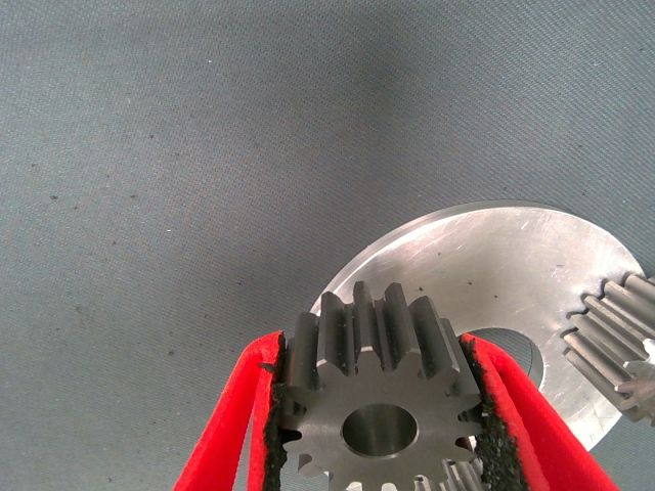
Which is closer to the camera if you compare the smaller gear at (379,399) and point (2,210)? The smaller gear at (379,399)
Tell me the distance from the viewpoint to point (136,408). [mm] 149 millimetres
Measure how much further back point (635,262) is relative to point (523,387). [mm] 71 millimetres
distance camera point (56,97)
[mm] 108 millimetres
